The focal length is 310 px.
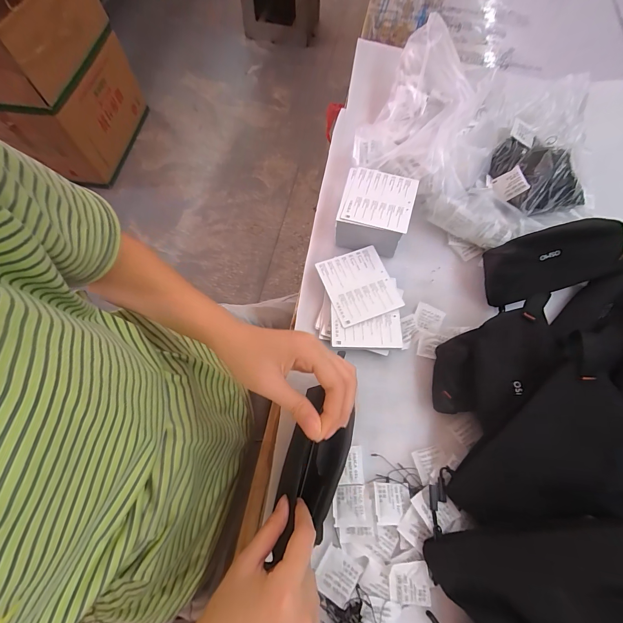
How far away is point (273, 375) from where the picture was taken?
250 mm

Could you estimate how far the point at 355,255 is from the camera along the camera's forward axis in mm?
444

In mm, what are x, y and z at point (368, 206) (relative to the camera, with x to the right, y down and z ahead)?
(80, -146, 438)

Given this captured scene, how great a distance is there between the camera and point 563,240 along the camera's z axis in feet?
1.39

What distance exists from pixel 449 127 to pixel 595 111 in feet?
1.37

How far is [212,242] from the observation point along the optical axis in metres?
1.40

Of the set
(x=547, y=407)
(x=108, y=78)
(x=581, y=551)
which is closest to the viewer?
(x=581, y=551)

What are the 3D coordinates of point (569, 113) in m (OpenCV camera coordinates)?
(0.433, -0.333, 0.528)

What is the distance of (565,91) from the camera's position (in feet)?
1.74

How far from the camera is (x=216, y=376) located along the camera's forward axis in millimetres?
392

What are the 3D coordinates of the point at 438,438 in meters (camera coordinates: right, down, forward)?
(0.152, 0.151, 0.375)

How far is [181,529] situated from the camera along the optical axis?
0.31 meters

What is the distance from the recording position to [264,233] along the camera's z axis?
1.44 metres

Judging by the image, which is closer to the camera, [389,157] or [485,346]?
[485,346]

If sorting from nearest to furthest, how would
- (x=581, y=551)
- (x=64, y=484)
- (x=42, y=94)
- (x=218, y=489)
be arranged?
(x=64, y=484) < (x=581, y=551) < (x=218, y=489) < (x=42, y=94)

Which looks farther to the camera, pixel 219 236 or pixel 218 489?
pixel 219 236

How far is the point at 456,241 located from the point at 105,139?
1.67m

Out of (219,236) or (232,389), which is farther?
(219,236)

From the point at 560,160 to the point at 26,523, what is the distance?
666 mm

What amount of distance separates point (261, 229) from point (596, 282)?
123.4 cm

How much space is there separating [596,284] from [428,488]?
1.208ft

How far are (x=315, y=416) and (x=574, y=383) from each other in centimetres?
26.6

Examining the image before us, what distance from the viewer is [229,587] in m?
0.23
